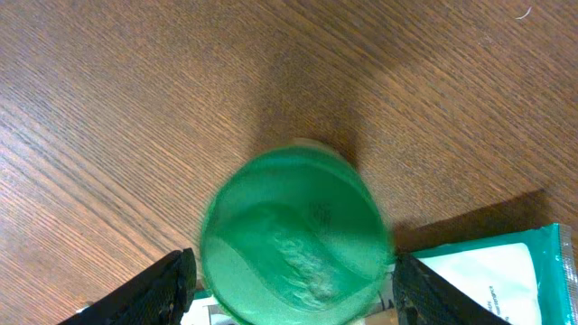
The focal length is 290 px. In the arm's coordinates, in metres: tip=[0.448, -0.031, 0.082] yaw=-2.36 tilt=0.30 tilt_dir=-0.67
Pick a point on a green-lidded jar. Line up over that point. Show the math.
Green-lidded jar: pixel (293, 238)
Spot straight below the gripper: (286, 266)
Gap right in the image ≈ 0.003 m
Gap up in the image ≈ 0.010 m
Image right, in the arm's axes = (cos(yaw), sin(yaw)) = (cos(-2.36), sin(-2.36)) = (-0.710, -0.704)
Image up, in the arm's axes = (-sin(yaw), cos(yaw)) = (0.704, -0.710)
Move = gap right × image right + gap up × image up = 0.003 × (-0.710, -0.704) + 0.010 × (0.704, -0.710) = (0.005, -0.009) m
New position = tip + move = (0.448, -0.031) + (0.005, -0.009) = (0.453, -0.040) m
Distance to move = √(0.005² + (-0.009)²) = 0.010 m
Already lined up (within 0.02 m)? 0.010 < 0.02, so yes
